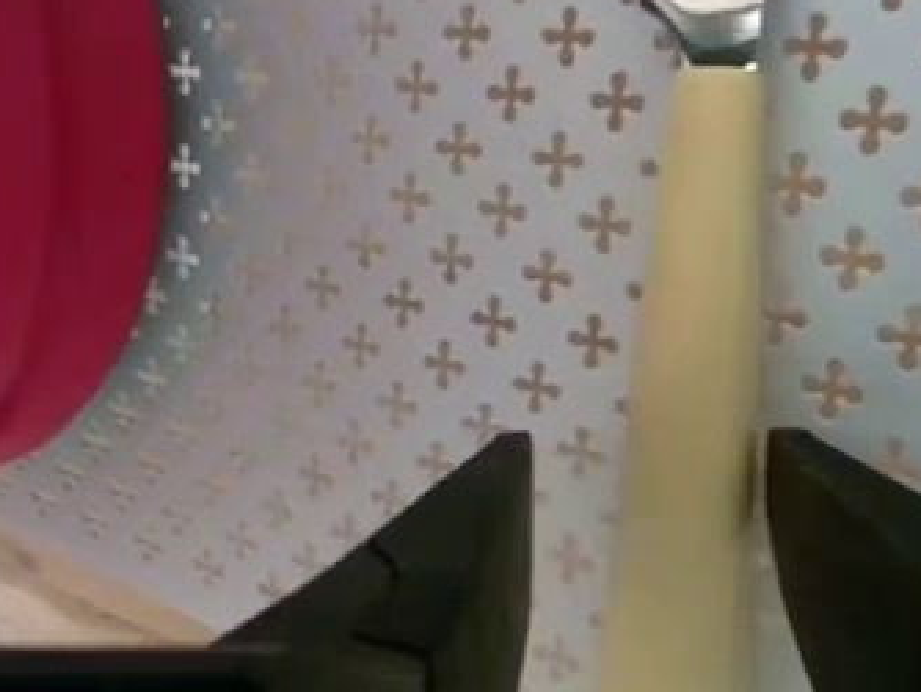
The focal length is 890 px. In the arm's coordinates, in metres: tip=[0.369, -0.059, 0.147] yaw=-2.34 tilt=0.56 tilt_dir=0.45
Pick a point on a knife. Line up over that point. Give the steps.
Knife: pixel (682, 227)
Going straight down, the gripper lands at: (648, 468)
Gap right in the picture ~ 0.004 m
Gap up in the picture ~ 0.030 m
Picture right, in the arm's axes = (cos(yaw), sin(yaw)) = (cos(-2.34), sin(-2.34)) = (-0.696, -0.718)
Picture up, in the arm's axes = (-sin(yaw), cos(yaw)) = (0.718, -0.696)
Move = gap right * picture right + gap up * picture up = 0.004 * (-0.696, -0.718) + 0.030 * (0.718, -0.696) = (0.019, -0.024) m
New position = tip + move = (0.369, -0.059) + (0.019, -0.024) = (0.388, -0.083) m
Length of the move = sqrt(0.019**2 + (-0.024)**2) = 0.031 m
Lined up to begin with (within 0.02 m)? 0.031 >= 0.02, so no
